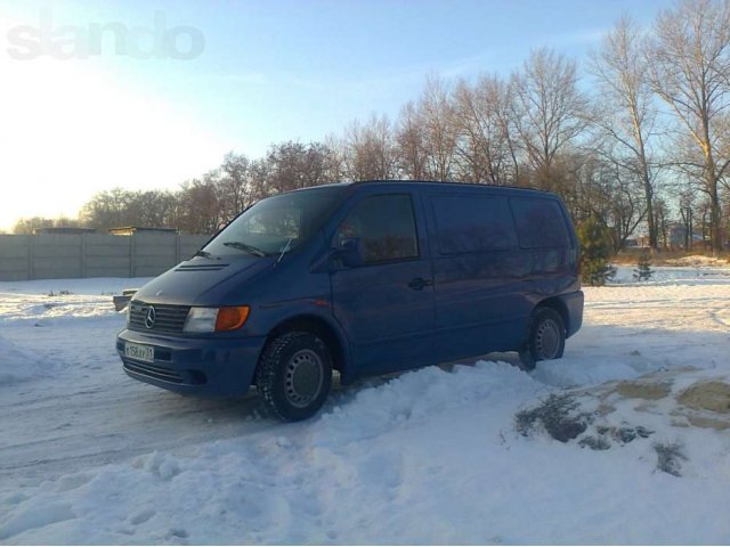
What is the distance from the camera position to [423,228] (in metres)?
5.98

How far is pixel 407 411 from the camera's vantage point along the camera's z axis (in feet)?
16.4

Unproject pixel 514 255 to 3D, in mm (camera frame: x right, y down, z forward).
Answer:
(1658, -195, 6766)

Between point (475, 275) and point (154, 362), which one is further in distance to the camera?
point (475, 275)

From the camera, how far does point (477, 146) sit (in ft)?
149

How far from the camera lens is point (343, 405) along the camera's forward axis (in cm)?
513

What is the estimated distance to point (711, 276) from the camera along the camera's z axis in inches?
1025

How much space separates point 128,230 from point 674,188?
4526 centimetres

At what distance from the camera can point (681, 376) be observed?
4785mm

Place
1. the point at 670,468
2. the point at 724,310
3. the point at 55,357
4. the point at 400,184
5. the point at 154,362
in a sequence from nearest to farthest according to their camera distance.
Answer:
the point at 670,468 < the point at 154,362 < the point at 400,184 < the point at 55,357 < the point at 724,310

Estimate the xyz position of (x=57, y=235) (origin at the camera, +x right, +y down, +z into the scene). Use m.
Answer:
(-17.38, -2.16, 34.62)

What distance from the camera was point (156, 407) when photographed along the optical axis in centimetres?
565

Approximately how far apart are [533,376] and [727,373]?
6.76 ft

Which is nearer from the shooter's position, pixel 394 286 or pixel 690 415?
pixel 690 415

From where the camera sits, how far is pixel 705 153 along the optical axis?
4959 centimetres

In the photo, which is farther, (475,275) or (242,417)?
(475,275)

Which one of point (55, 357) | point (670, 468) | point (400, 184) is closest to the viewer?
point (670, 468)

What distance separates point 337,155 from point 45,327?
3791 centimetres

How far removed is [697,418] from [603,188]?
48578 millimetres

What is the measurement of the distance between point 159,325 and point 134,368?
23.0 inches

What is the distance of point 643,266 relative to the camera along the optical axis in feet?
77.3

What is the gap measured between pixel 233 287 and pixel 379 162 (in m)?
40.9

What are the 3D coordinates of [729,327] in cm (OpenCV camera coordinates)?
(561, 83, 943)
